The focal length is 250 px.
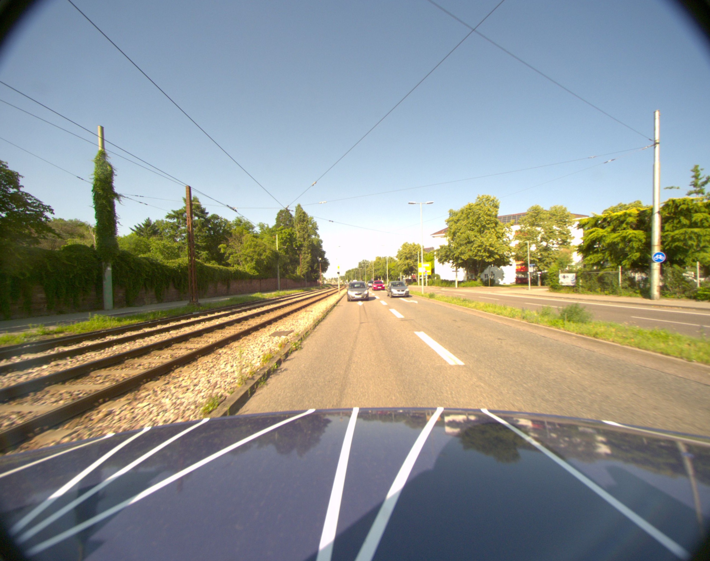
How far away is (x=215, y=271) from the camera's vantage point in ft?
82.9

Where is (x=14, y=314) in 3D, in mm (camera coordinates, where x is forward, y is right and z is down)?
(10615, -14539, 1346)

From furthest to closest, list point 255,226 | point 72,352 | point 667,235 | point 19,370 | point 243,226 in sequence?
1. point 255,226
2. point 243,226
3. point 667,235
4. point 72,352
5. point 19,370

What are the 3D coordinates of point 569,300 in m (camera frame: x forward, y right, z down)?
(16.77, 14.32, 1.16)

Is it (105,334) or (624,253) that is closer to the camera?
(105,334)

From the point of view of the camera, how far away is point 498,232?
39.9 m

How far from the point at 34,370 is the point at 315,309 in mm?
10817

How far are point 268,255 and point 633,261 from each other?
38.2 meters

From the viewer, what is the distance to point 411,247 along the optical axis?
72.7m

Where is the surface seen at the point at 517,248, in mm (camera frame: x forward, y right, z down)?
(37468, 24241, -5254)

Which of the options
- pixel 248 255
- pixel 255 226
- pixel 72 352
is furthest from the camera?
pixel 255 226

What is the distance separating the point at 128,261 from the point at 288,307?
1002 centimetres

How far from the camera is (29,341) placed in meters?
7.31

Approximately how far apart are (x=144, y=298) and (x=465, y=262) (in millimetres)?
43018

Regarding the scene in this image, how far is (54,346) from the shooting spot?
282 inches

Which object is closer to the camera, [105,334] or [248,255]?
[105,334]

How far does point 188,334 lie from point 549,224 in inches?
1969

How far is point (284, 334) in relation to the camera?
8202mm

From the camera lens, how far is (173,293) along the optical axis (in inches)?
787

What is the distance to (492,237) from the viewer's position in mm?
37591

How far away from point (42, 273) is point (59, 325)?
351cm

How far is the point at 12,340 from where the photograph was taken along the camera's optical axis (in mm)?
7067

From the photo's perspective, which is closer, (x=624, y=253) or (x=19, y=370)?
(x=19, y=370)
